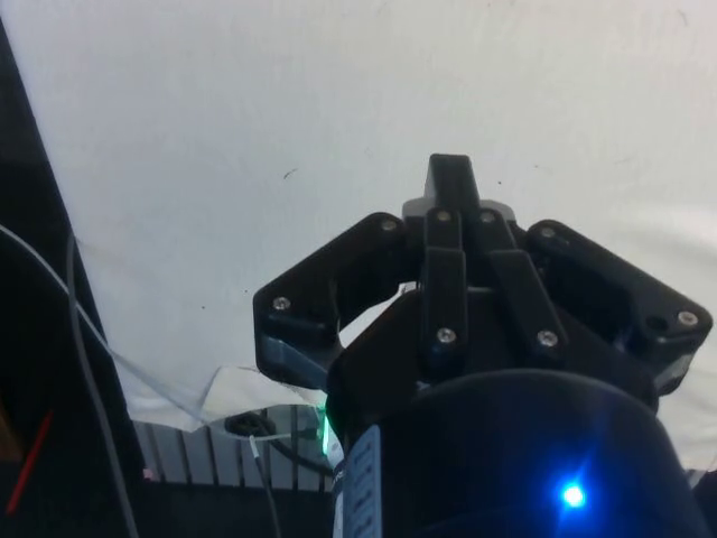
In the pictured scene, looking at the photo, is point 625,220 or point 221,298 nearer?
point 625,220

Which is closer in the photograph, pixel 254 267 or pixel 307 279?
pixel 307 279

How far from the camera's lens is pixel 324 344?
158 millimetres

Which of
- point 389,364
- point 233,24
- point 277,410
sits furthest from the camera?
point 277,410

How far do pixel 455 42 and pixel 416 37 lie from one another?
31 millimetres

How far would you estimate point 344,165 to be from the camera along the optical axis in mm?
630

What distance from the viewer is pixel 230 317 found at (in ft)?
2.590

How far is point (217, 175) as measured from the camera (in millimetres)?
648

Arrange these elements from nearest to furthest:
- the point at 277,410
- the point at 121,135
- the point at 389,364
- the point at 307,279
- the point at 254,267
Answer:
the point at 389,364 → the point at 307,279 → the point at 121,135 → the point at 254,267 → the point at 277,410

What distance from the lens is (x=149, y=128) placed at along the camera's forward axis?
2.019ft

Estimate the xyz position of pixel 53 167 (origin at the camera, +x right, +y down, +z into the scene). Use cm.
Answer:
(-29.3, -10.8, 65.5)

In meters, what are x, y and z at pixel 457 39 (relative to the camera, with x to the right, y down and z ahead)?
(0.076, -0.189, 0.538)

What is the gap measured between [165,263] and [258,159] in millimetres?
182

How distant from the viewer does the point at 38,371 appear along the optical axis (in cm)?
135.6

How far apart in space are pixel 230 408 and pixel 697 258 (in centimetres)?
58.6

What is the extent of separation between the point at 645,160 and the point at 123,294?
560mm

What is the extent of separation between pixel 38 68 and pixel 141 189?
13.8 centimetres

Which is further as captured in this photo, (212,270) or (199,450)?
(199,450)

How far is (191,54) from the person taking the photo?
56.2 centimetres

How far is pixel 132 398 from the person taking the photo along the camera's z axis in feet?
2.988

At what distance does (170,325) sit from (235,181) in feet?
0.784

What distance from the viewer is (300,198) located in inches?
26.00

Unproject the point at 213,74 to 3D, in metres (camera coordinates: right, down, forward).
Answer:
(-0.123, -0.173, 0.573)
